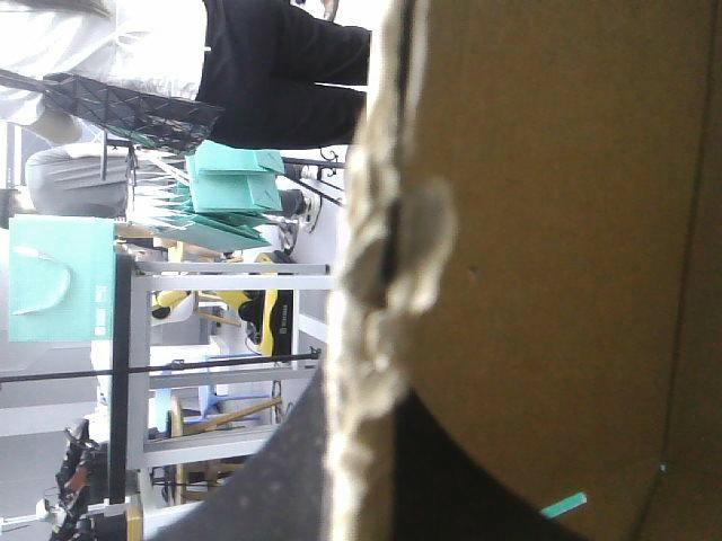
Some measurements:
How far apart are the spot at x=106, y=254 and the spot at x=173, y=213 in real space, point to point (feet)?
0.8
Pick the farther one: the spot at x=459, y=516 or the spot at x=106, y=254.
spot at x=106, y=254
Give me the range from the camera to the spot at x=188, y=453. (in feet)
5.1
